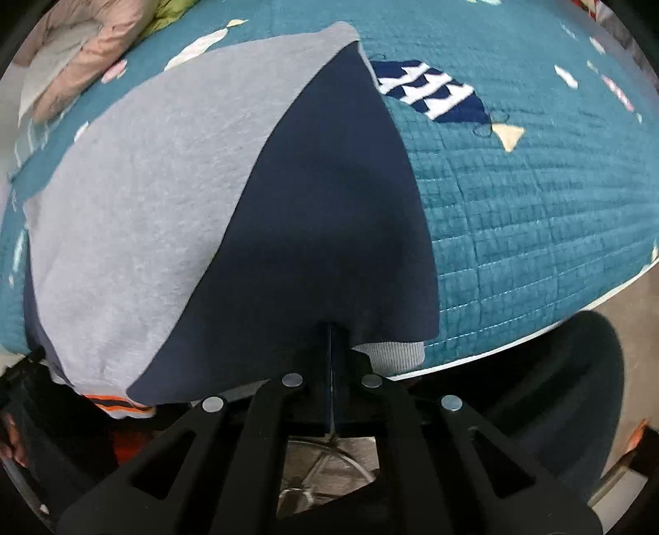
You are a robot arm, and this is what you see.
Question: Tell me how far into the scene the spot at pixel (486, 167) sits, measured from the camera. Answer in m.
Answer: 0.133 m

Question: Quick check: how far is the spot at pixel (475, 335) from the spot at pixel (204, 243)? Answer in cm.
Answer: 15.7 cm

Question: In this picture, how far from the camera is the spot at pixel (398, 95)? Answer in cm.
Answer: 14.4 cm

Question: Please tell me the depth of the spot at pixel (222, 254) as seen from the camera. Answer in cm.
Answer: 12.7 cm

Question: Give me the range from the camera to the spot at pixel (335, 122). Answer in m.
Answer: 0.128 m

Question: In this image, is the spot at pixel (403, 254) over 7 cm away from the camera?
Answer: Yes

